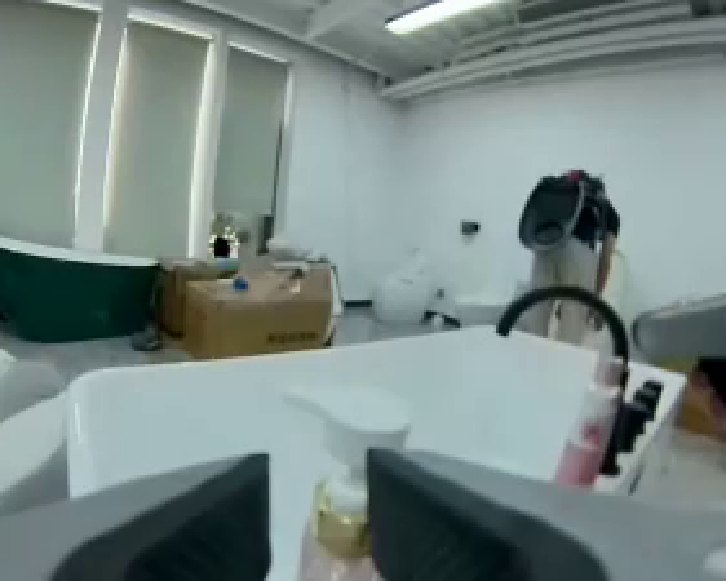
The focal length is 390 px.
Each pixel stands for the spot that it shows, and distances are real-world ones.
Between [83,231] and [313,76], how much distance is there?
282.8 centimetres

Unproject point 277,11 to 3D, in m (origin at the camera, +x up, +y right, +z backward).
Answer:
(2.656, -0.739, -3.099)

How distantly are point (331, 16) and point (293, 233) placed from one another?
2.169 m

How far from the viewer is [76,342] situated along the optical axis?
212.6 cm

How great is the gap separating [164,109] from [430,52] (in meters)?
2.938

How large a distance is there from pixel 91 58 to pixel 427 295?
3963mm

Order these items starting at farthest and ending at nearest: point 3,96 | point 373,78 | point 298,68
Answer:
point 373,78 > point 298,68 > point 3,96

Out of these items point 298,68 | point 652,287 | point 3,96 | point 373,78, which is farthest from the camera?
point 373,78

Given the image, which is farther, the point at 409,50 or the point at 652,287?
the point at 409,50

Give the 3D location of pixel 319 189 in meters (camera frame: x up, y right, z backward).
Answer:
(1.101, -0.464, -4.118)

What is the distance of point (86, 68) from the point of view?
7.710ft

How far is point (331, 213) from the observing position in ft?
14.084

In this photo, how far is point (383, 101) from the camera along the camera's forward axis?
454.1 cm

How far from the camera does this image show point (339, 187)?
169.15 inches

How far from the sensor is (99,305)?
2216 millimetres

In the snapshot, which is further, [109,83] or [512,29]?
[512,29]

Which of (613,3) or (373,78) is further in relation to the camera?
(373,78)

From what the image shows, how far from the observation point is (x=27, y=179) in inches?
87.55

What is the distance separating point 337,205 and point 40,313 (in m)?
3.154

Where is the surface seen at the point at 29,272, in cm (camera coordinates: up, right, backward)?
(8.0, -202.9, -186.4)

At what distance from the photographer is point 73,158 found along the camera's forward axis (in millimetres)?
2444

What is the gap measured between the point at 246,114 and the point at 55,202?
1.947 meters

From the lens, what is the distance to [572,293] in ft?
1.905
